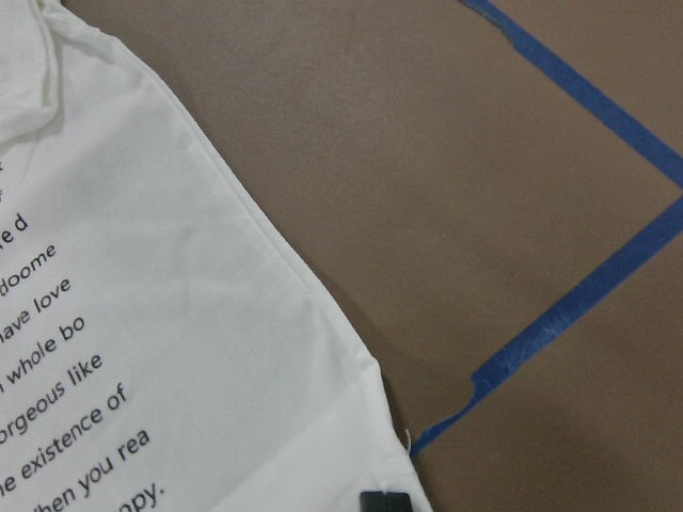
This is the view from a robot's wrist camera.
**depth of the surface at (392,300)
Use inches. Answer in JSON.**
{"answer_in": 8.4}

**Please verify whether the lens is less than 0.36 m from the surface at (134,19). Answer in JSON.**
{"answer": true}

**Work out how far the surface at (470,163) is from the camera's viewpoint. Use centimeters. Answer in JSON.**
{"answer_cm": 21.9}

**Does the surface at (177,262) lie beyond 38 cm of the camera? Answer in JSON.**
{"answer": false}

